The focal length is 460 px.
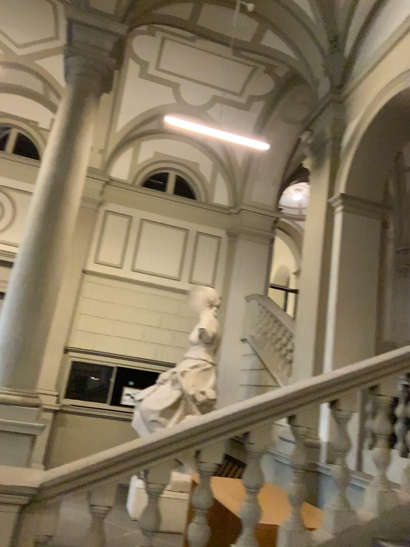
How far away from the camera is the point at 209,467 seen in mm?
2531

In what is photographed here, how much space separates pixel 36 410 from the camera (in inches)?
176

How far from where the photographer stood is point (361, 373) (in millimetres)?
2797

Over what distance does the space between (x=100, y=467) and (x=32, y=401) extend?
2.49 m

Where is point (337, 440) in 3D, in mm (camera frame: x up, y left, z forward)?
(-1016, -795, 2760)

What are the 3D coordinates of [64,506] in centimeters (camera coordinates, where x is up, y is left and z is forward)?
(-116, 70, 226)

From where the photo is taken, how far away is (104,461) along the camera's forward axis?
231 centimetres

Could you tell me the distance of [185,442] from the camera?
2.45 m

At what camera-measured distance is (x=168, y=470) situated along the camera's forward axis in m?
2.44

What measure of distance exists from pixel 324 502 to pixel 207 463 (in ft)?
2.55

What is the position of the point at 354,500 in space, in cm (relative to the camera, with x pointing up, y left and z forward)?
(-134, -87, 268)

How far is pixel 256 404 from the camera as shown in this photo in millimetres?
2594

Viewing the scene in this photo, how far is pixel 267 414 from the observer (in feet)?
8.81

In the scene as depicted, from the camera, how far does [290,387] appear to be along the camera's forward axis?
8.81 feet
